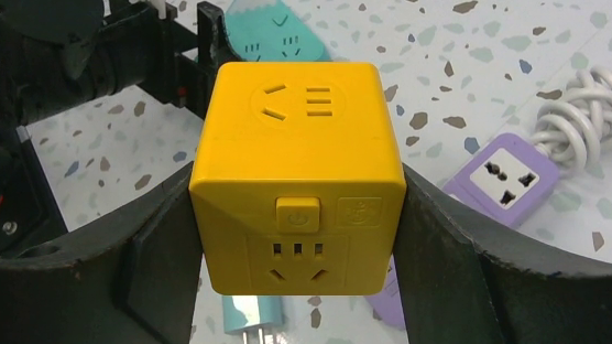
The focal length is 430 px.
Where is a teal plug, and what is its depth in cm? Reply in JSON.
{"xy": [246, 313], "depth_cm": 31.6}
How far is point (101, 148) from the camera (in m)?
0.484
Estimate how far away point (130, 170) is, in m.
0.455
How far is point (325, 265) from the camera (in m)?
0.133
